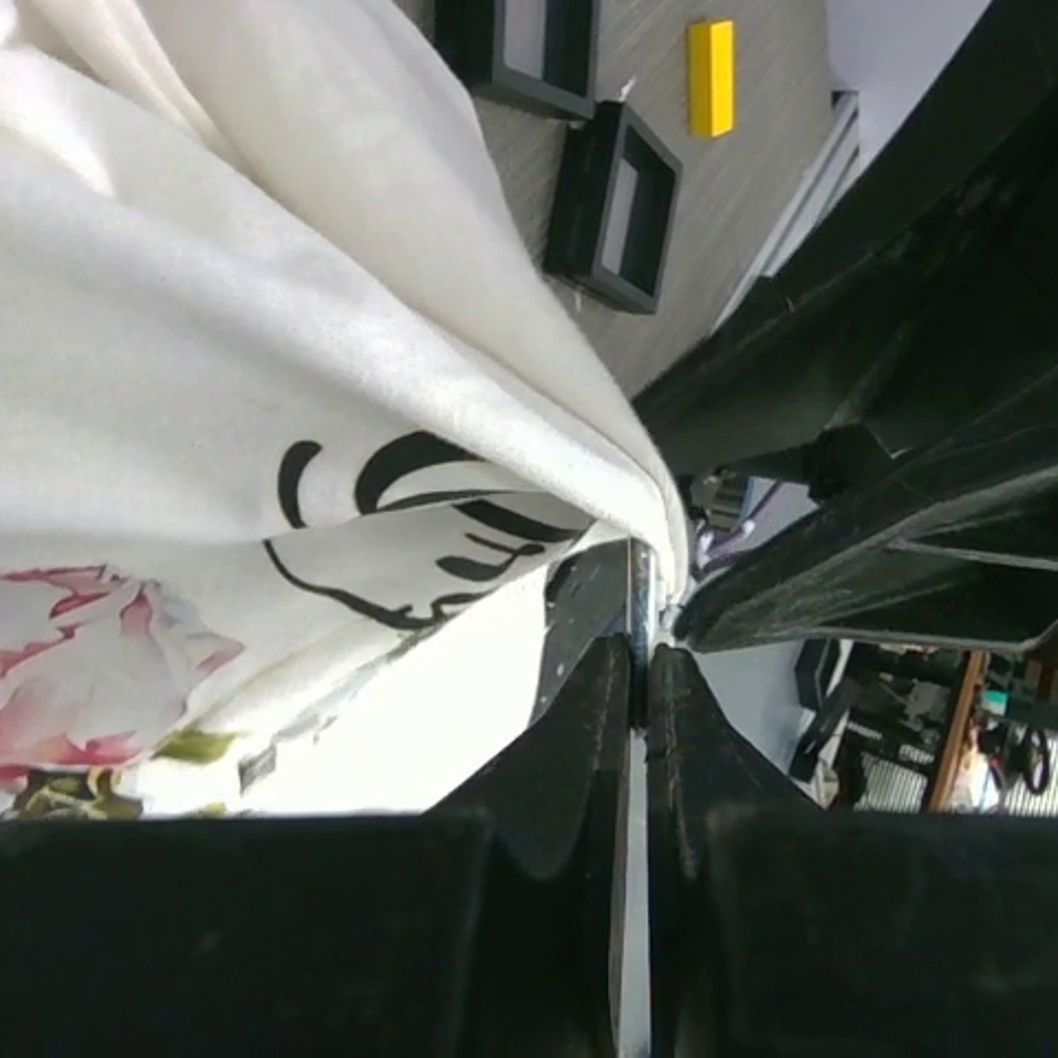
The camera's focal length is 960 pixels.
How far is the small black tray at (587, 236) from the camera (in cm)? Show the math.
Real size ≈ 7.3 cm
Opposite edges: (597, 295), (630, 111)
Apparent size = √((630 − 597)² + (295 − 111)²) = 187 px
Distance = focal length × real size ÷ apparent size = 960 × 7.3 ÷ 187 = 37.5 cm
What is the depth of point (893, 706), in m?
3.892
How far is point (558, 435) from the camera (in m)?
0.134
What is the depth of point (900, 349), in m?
0.194
